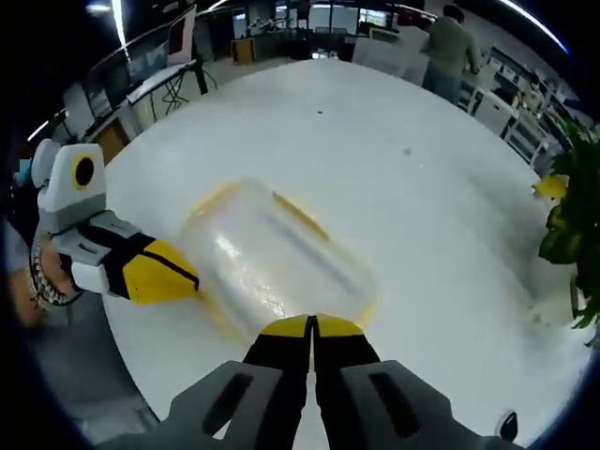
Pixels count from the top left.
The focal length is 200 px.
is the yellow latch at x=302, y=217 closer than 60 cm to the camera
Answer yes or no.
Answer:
yes
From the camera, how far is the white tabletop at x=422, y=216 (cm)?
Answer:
25.4 cm
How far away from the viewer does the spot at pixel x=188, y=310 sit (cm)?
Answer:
19.1 cm
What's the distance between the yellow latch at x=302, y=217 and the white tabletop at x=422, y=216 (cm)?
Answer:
17.3 cm
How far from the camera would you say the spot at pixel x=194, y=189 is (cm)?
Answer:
28.6 cm
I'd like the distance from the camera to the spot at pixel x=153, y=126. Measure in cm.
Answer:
46.1 cm
